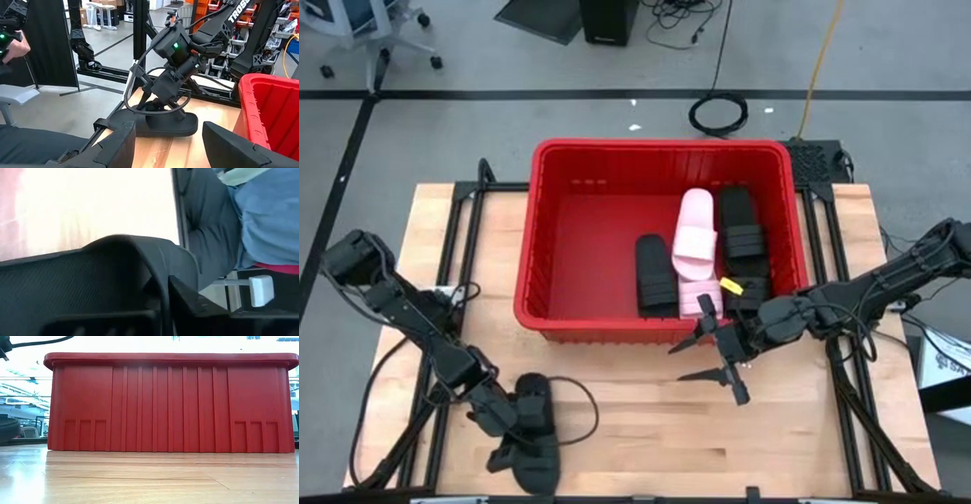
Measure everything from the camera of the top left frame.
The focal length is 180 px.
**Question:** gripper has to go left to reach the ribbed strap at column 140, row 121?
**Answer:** yes

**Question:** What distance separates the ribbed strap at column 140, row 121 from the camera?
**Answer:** Relative to the camera, the ribbed strap at column 140, row 121 sits at a depth of 441 millimeters.

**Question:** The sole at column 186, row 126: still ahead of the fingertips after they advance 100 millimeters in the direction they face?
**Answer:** yes

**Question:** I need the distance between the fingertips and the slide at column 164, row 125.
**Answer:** The gap from the gripper tips to the slide at column 164, row 125 is around 339 millimeters.

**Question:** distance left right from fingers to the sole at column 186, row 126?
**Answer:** Lining my fingers up with the sole at column 186, row 126 takes a sideways move of 75 millimeters to the right.

